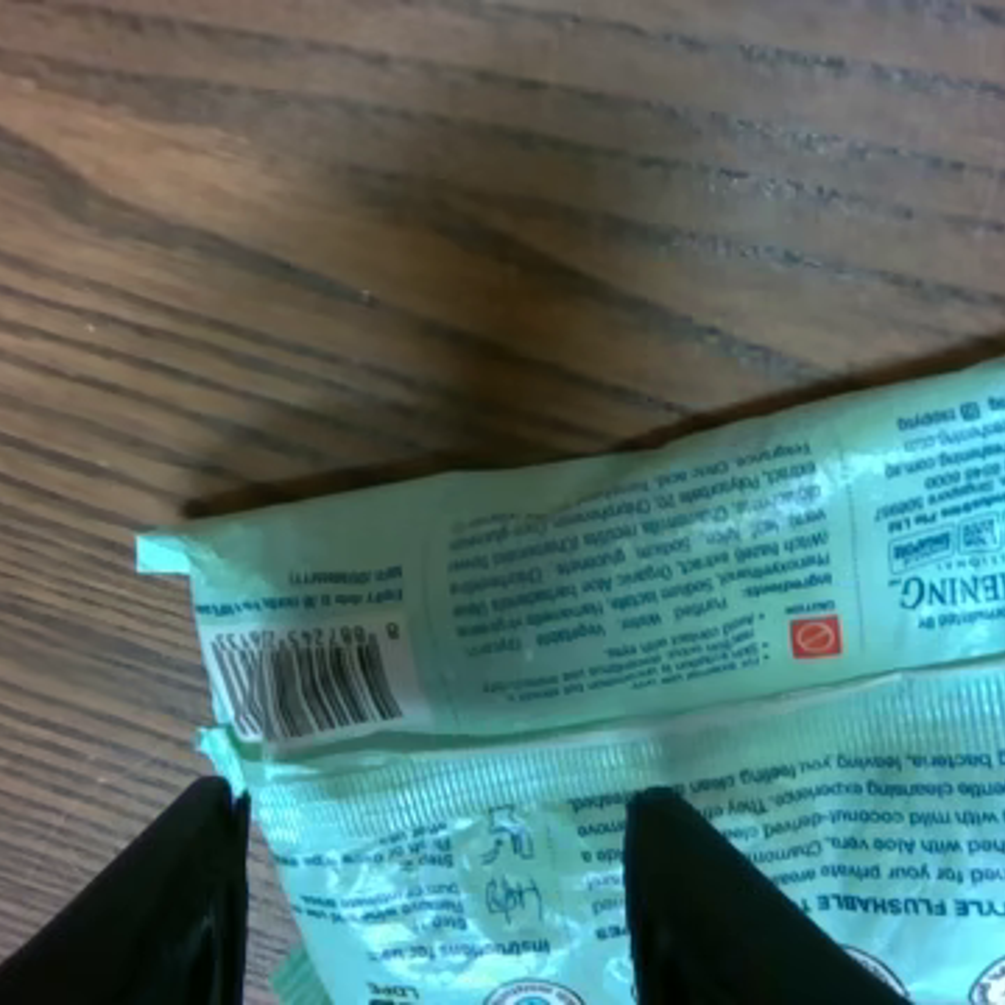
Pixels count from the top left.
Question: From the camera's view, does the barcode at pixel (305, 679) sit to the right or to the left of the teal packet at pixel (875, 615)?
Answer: left

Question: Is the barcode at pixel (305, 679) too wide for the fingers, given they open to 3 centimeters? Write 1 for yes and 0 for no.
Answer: 0

